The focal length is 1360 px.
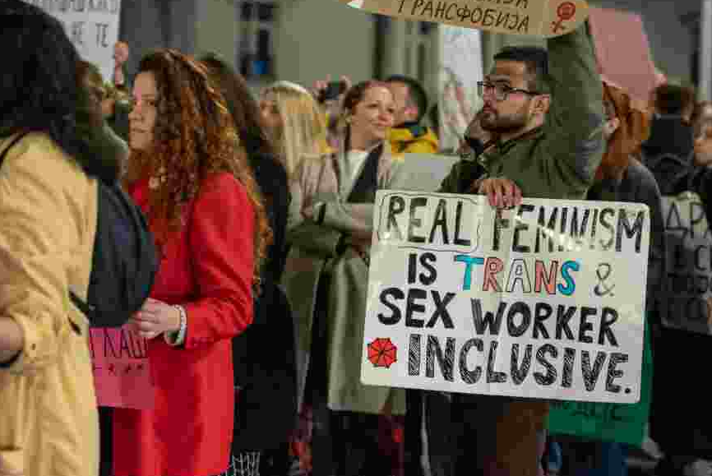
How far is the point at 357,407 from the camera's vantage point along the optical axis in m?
5.95

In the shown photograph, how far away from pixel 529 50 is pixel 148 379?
194cm

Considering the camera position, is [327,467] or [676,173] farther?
[676,173]

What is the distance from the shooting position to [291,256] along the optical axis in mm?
6295

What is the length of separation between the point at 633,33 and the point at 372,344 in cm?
562

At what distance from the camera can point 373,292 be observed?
4.65 metres

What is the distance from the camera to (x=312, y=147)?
23.0 feet

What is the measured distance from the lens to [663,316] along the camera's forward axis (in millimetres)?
7181

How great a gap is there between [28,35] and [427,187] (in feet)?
9.81

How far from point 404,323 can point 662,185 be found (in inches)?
162

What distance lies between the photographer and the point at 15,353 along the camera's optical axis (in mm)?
2876

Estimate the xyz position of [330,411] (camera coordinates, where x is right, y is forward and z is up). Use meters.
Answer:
(-0.12, 6.37, -0.82)

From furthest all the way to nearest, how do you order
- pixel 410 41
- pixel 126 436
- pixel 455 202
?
pixel 410 41, pixel 455 202, pixel 126 436

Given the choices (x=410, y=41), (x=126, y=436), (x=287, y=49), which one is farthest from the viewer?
(x=410, y=41)

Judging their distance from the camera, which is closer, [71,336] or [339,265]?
[71,336]

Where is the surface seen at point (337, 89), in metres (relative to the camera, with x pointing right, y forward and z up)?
(-0.11, 8.43, 0.92)

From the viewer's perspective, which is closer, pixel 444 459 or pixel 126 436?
pixel 126 436

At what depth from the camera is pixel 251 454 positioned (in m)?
5.05

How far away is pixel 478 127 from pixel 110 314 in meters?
2.37

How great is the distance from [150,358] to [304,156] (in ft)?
9.41

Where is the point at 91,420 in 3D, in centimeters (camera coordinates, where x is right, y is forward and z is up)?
(-62, 318, -43)

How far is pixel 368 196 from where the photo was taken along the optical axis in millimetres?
6127

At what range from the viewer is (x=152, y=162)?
3.92 m
